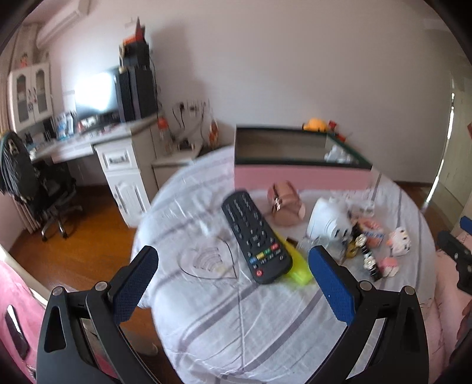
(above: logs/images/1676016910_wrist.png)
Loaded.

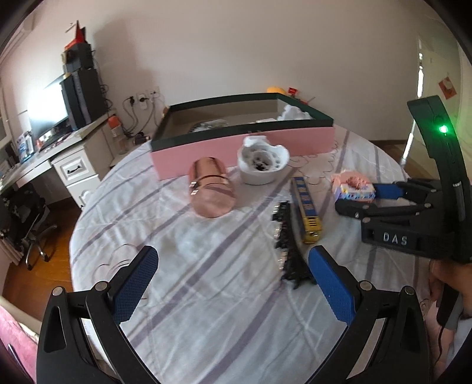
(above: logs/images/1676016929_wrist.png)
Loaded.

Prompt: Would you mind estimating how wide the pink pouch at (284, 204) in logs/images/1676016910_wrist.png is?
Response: The pink pouch at (284, 204) in logs/images/1676016910_wrist.png: about 4.1 cm.

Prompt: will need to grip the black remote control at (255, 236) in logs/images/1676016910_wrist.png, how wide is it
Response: It's about 4.2 cm across.

